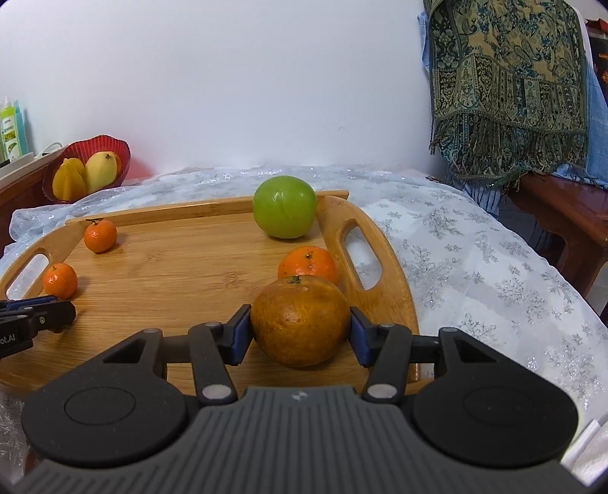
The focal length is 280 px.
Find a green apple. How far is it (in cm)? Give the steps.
Location: (285, 207)
Edges: (252, 207), (316, 207)
Size in the image = 316 - 252 = 64 px
Actual size ~ 5.8 cm
Distance = focal length * actual size / size in the image = 280 * 5.8 / 64 = 25.4 cm
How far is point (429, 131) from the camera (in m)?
0.624
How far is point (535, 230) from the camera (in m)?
0.455
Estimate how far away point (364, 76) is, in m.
0.552
